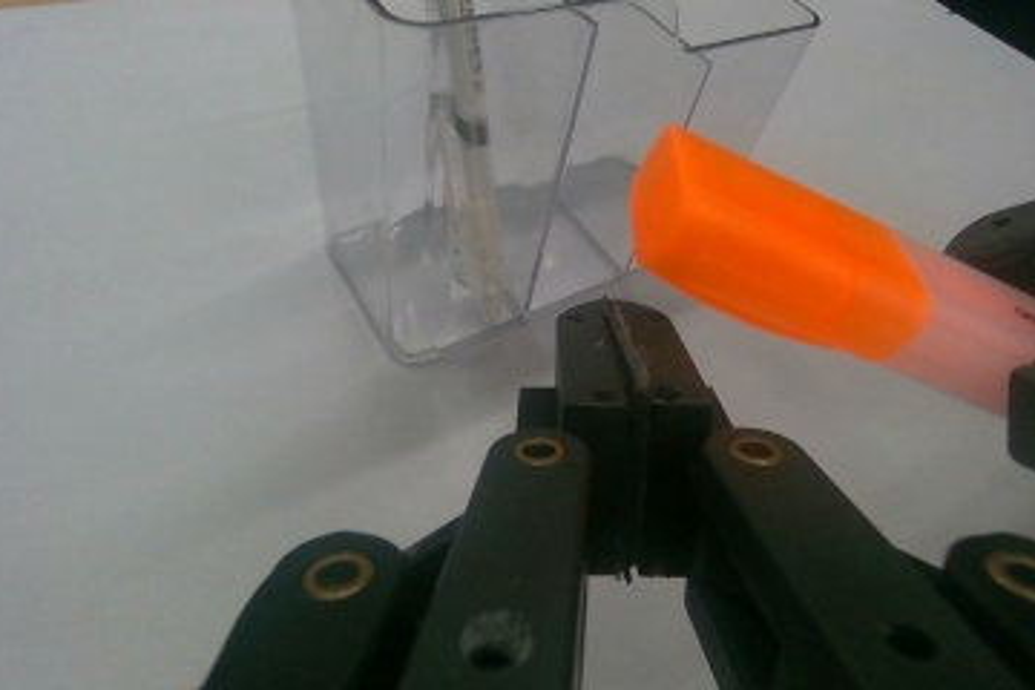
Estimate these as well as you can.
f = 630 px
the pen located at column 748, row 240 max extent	0.06 m.
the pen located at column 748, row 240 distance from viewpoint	0.08 m.
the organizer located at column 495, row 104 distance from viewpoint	0.12 m.
